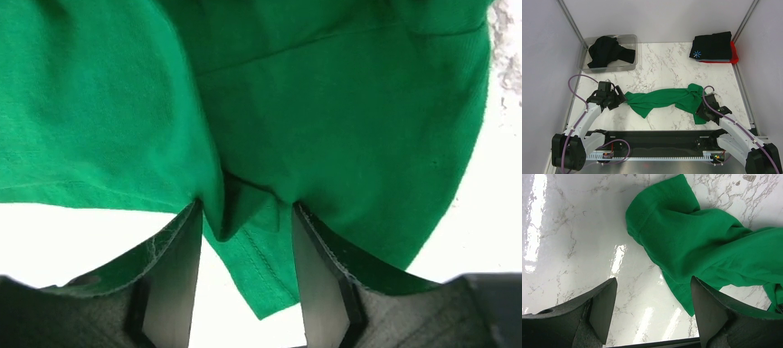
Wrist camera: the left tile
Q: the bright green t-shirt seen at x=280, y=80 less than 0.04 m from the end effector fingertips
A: no
